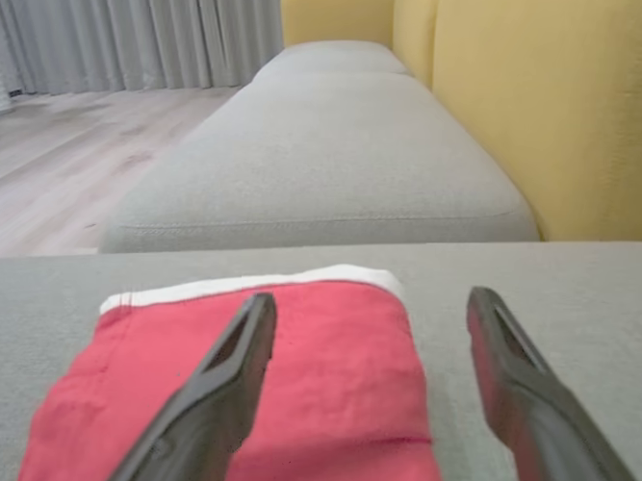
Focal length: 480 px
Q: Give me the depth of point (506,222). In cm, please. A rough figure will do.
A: around 57 cm
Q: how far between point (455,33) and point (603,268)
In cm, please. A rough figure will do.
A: around 97 cm
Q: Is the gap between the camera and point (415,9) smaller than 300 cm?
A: yes
